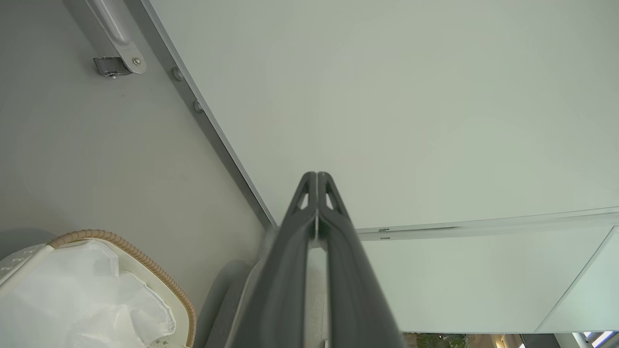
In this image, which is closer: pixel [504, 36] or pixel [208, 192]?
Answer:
pixel [504, 36]
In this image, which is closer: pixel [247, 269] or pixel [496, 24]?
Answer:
pixel [496, 24]
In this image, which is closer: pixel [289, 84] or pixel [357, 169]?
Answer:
pixel [289, 84]
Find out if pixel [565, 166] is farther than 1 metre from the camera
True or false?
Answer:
false
